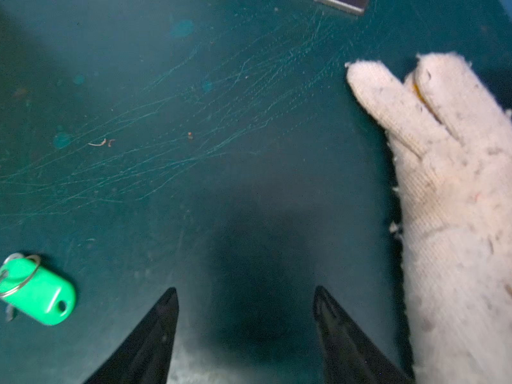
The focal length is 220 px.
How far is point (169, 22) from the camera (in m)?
0.175
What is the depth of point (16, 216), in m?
0.140
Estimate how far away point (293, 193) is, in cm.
14.0
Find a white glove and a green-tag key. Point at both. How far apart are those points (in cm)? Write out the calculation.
White glove: at (466, 199), depth ≈ 11.7 cm
Green-tag key: at (35, 292), depth ≈ 12.5 cm
Offset in the image plane ≈ 24.8 cm
Depth offset = 12.5 − 11.7 = 0.8 cm
Distance = √(offset in the image plane² + depth offset²) = √(24.8² + 0.8²) = 24.8 cm
